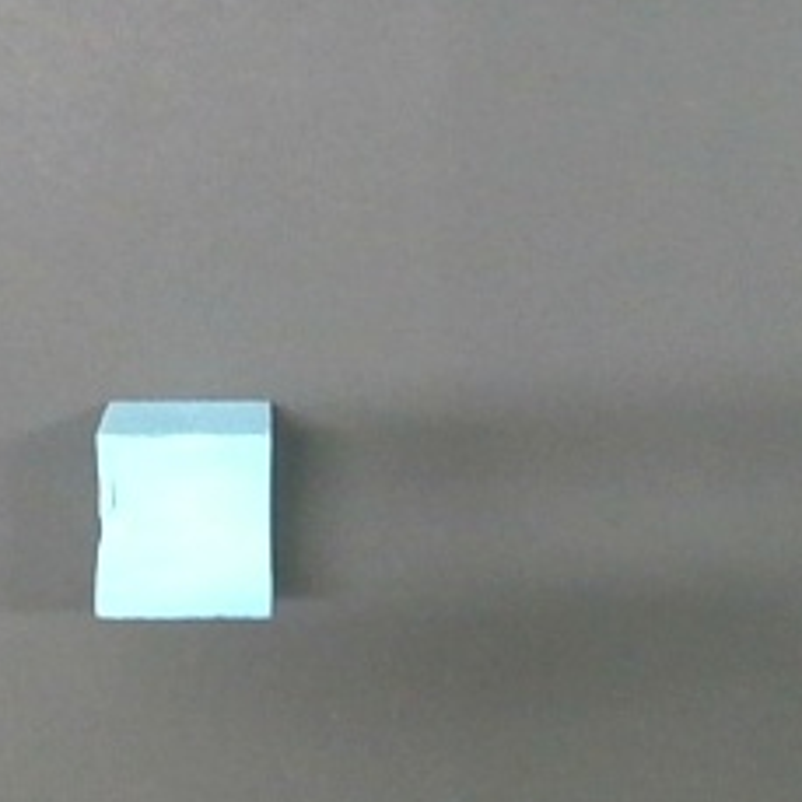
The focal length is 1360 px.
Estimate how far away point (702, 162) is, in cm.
46.6
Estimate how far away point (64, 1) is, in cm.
46.0
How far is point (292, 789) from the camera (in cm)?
51.8
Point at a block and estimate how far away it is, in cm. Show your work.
Pixel: (183, 464)
Edge pixels: (99, 509), (271, 509)
Size in the image = 271 − 99 = 172 px
Actual size ≈ 5.6 cm
Distance from the camera = focal length × actual size / size in the image = 1360 × 5.6 / 172 = 44.3 cm
